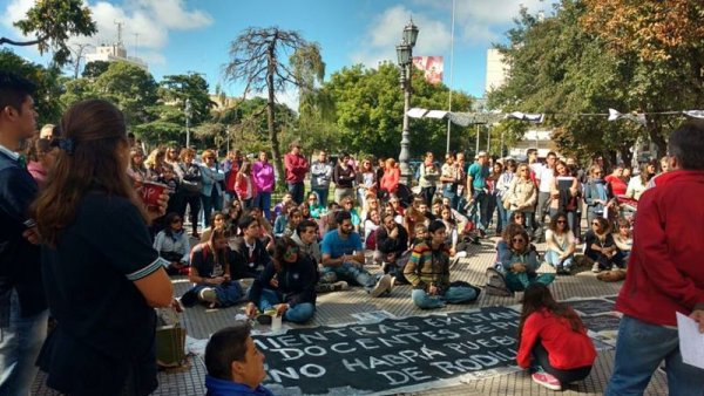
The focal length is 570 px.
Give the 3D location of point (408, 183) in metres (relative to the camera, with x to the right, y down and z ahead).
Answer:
(1.32, -0.34, 13.17)

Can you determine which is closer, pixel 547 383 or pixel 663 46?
pixel 547 383

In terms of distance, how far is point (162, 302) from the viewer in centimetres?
187

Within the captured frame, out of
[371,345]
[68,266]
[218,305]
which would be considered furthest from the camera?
[218,305]

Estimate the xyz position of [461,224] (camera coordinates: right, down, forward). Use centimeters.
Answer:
(207, 50, 1073)

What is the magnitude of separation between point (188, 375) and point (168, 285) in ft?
8.59

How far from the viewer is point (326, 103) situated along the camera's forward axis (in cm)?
1702

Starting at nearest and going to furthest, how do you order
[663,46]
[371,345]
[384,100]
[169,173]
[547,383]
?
[547,383] → [371,345] → [169,173] → [663,46] → [384,100]

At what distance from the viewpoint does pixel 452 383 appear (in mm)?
4258

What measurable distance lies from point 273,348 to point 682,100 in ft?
54.2

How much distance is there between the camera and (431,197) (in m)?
12.5

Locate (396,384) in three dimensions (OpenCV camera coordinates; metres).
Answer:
(0.32, 1.38, 4.19)

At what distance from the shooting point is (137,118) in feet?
184

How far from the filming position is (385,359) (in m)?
4.70

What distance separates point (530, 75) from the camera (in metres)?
24.5

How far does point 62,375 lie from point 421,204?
8.13m

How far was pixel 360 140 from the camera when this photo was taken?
152 ft

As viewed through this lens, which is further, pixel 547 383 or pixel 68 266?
pixel 547 383

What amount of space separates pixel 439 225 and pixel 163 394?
4.03 m

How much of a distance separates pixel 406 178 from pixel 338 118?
111ft

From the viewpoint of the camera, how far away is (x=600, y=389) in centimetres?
424

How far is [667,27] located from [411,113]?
6247 mm

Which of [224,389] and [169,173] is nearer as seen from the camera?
[224,389]
